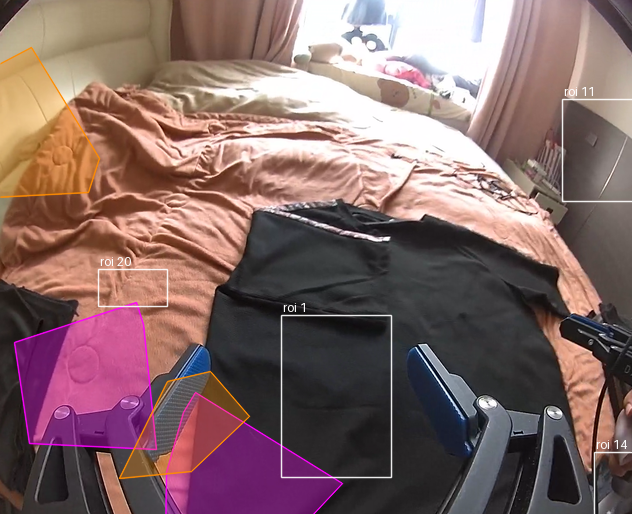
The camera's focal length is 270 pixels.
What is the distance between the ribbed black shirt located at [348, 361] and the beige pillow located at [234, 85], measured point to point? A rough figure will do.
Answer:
about 103 centimetres
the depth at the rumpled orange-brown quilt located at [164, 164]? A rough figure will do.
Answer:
about 49 centimetres
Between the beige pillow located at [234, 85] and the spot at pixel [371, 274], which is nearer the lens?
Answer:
the spot at pixel [371, 274]
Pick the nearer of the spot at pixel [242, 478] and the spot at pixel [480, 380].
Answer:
the spot at pixel [242, 478]
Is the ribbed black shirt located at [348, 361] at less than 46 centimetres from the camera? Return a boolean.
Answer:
true
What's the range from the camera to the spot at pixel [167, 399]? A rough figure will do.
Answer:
about 7 centimetres
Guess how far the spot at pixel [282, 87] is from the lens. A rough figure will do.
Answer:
about 89 centimetres
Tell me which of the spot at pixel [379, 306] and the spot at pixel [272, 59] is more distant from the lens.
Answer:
the spot at pixel [272, 59]
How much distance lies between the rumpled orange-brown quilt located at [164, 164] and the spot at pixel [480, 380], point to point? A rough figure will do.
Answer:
about 69 centimetres
